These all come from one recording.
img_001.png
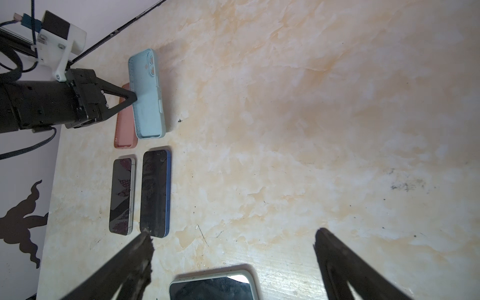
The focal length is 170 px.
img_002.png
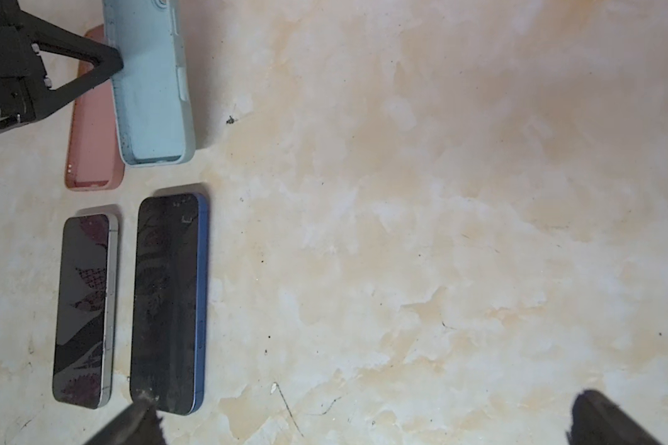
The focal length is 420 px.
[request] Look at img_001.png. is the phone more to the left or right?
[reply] Left.
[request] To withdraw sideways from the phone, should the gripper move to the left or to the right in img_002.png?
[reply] Right.
